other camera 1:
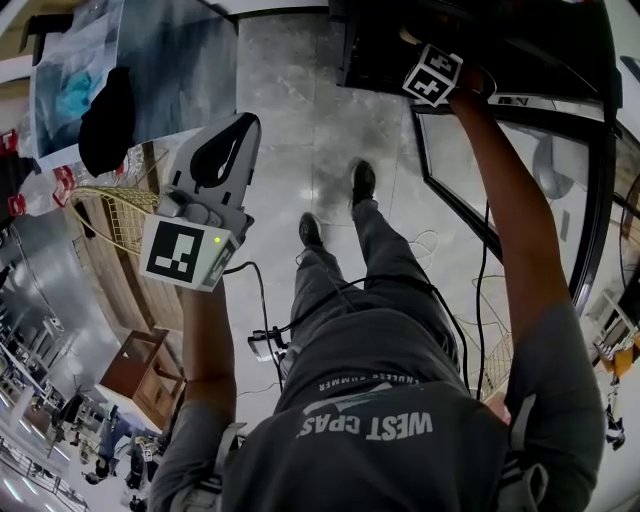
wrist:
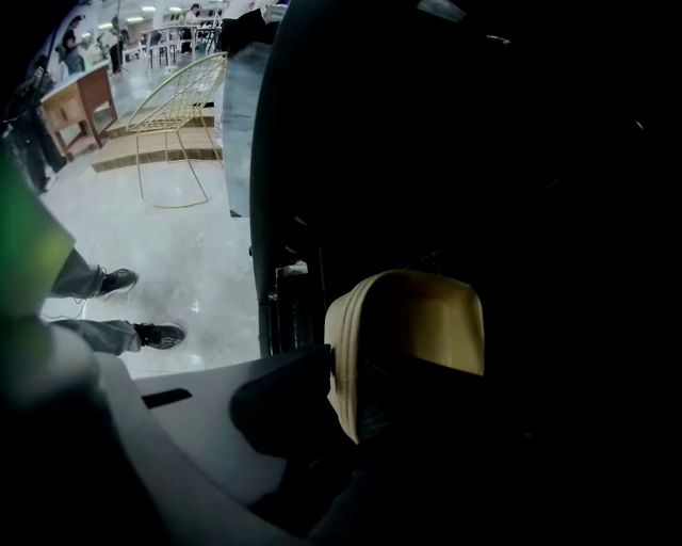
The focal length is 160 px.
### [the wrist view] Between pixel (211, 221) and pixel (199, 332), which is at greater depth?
pixel (211, 221)

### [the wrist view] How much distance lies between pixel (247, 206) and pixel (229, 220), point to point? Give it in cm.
14.6

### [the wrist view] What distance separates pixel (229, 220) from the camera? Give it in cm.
76.4

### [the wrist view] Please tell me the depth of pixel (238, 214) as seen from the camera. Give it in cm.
77.0

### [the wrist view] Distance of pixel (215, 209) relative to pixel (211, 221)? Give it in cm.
8.3

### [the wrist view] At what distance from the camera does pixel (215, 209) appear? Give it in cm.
74.3

